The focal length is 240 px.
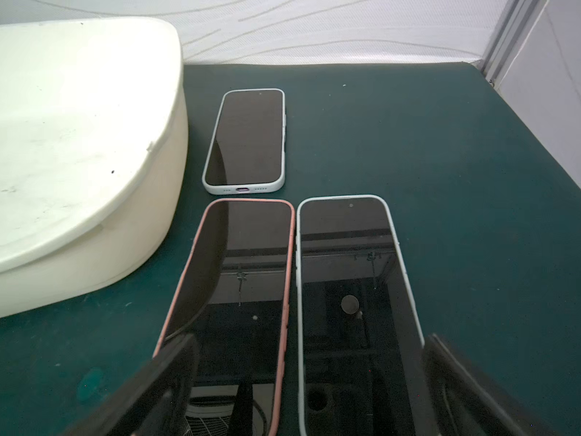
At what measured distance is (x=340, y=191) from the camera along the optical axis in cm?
23.0

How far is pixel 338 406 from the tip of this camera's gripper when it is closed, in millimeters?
69

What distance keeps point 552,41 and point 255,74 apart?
386 mm

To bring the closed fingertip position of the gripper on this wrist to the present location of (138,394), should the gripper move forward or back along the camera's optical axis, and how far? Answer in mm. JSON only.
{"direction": "back", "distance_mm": 20}

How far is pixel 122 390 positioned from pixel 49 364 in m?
0.137

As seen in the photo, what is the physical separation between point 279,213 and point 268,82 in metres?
0.235

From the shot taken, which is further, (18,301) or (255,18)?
(255,18)

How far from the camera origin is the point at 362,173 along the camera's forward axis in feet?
0.801

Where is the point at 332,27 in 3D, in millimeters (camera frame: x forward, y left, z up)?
(352, -62, 262)

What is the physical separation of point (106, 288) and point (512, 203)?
1.152 feet

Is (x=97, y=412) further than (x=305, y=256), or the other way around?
(x=305, y=256)

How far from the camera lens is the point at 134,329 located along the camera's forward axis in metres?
0.168

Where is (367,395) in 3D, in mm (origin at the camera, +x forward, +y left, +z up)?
(141, -45, -95)

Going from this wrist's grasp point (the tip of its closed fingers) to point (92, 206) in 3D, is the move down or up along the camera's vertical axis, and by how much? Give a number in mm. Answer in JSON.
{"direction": "up", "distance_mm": 54}

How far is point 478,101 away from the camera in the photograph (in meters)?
0.314

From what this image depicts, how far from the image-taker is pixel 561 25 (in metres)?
0.266

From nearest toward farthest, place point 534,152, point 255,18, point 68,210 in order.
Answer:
point 68,210, point 534,152, point 255,18

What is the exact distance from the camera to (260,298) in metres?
0.171

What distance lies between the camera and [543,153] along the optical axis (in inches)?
10.01

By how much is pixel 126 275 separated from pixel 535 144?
42.3 centimetres

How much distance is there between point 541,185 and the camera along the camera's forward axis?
0.232 meters

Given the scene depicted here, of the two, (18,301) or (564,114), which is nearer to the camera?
(18,301)

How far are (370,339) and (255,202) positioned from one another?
0.134 metres

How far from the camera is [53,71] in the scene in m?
0.271

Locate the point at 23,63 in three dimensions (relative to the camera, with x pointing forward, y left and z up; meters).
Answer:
(0.270, 0.278, 0.150)

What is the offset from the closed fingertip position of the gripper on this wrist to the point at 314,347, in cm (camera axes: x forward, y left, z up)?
(6.0, -0.9, -2.8)

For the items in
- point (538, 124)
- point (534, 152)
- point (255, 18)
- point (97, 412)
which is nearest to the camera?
point (97, 412)
